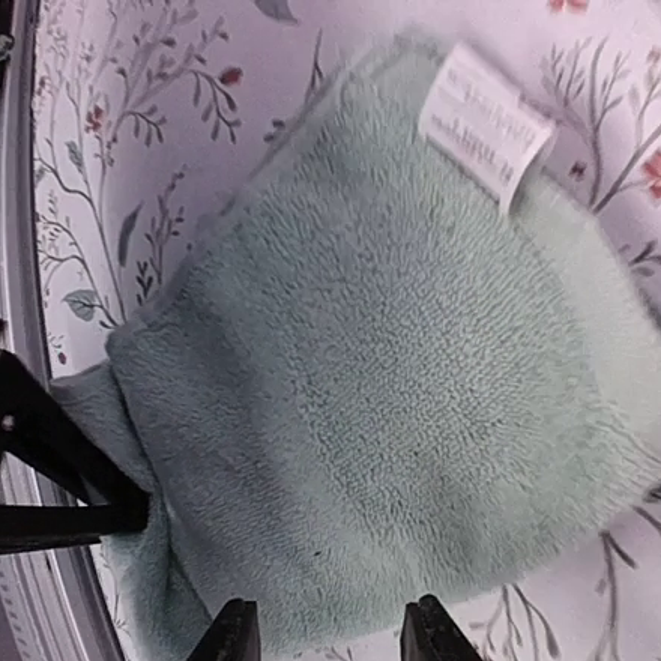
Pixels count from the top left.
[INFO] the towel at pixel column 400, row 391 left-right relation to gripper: right
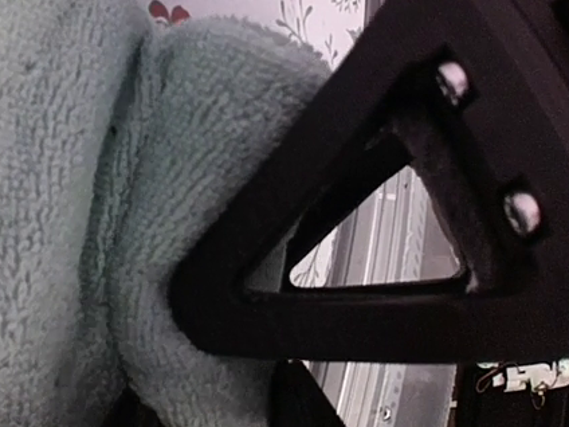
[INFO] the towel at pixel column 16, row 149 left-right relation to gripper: left
